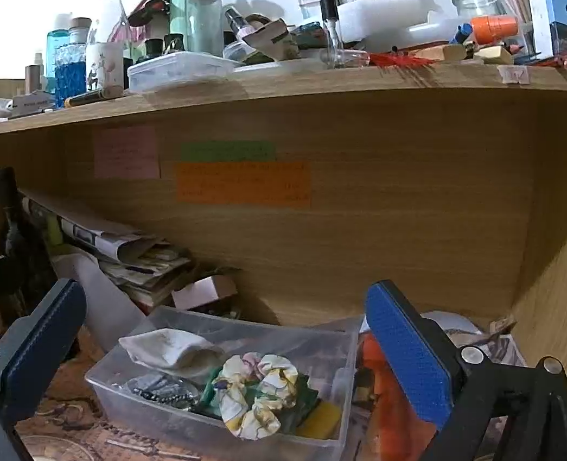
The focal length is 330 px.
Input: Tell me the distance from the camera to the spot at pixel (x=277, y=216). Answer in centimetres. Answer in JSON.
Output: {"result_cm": 47.2}
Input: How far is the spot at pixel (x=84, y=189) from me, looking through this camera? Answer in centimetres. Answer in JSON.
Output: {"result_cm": 55.3}
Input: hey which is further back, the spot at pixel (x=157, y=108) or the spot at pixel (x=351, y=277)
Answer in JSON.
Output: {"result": "spot at pixel (x=351, y=277)"}
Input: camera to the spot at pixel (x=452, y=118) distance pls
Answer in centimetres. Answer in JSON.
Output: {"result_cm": 36.6}
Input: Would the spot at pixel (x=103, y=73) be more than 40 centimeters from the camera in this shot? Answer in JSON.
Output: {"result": false}
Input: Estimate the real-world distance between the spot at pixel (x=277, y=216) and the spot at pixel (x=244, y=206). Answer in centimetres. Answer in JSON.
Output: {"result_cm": 5.0}
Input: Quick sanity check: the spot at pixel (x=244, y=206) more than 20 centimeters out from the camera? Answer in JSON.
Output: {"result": true}
